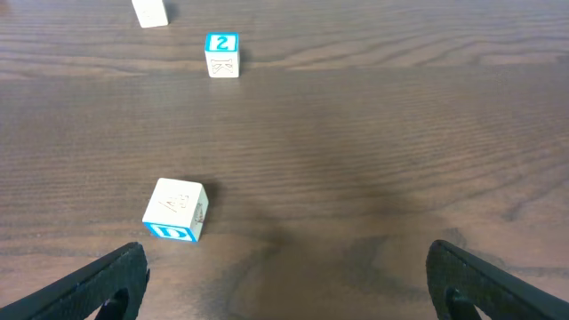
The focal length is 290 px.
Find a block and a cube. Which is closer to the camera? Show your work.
Block: at (174, 214), depth ~ 17.5 cm
Cube: at (148, 19), depth ~ 32.0 cm
Comparison: 17.5 < 32.0
Answer: block
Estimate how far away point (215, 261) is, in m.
0.190
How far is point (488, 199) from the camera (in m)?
0.228
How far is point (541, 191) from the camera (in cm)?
23.5
